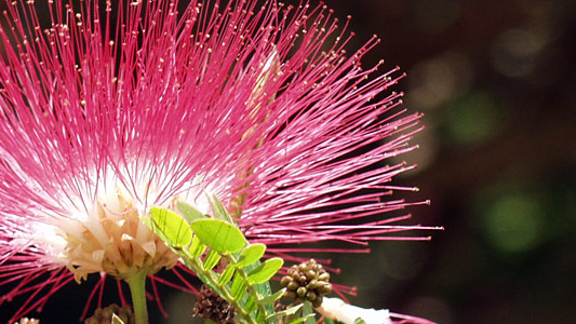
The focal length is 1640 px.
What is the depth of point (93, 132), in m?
0.20
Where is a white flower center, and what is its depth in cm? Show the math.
Pixel: (112, 226)
Edge pixels: (40, 250), (206, 193)
Size in pixels = sqrt((206 - 40)^2 + (250 - 193)^2) = 176 px
Real size ≈ 2.1 cm
Distance from the camera = focal length * real size / size in pixels = 1640 * 2.1 / 176 = 19.6 cm
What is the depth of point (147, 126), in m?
0.20
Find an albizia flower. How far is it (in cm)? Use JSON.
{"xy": [125, 134], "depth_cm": 19.5}
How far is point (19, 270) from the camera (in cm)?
20.9
